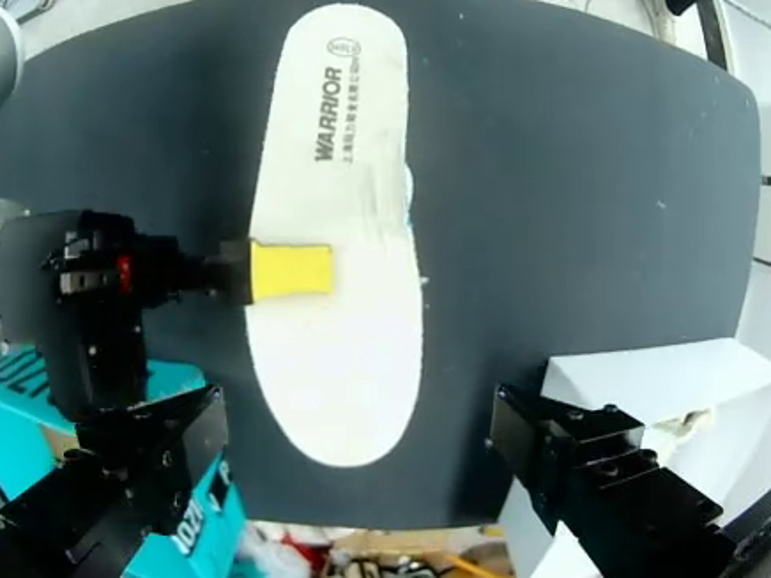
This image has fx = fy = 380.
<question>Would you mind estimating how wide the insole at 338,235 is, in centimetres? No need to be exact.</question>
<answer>8cm</answer>
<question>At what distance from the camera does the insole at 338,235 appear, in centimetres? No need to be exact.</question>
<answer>17cm</answer>
